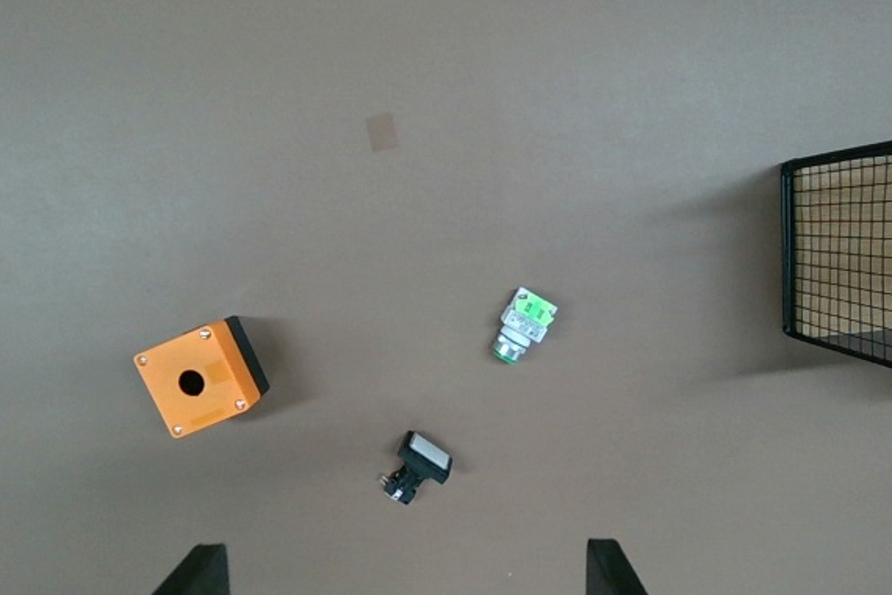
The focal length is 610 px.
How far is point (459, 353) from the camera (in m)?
0.555
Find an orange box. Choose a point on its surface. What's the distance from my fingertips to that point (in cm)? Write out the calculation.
Where the fingertips would meet: at (411, 555), depth ≈ 16.4 cm
Orange box: at (202, 378), depth ≈ 50.0 cm
Ahead = object depth - fingertip depth = 50.0 - 16.4 = 33.6 cm
Right of the fingertips ≈ -19.4 cm
Down from the fingertips ≈ -1.9 cm
Straight-line distance = √(ahead² + right² + down²) = √(33.6² + (-19.4)² + (-1.9)²) = 38.8 cm
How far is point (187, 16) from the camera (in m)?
0.505
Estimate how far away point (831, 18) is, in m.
0.511
